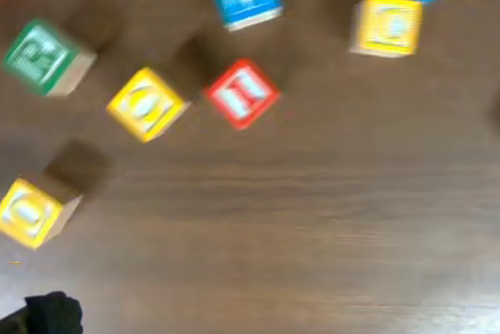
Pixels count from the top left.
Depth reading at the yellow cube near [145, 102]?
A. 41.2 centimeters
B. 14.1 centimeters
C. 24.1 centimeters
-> C. 24.1 centimeters
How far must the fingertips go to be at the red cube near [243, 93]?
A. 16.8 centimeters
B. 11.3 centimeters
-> A. 16.8 centimeters
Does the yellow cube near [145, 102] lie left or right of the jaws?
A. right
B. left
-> B. left
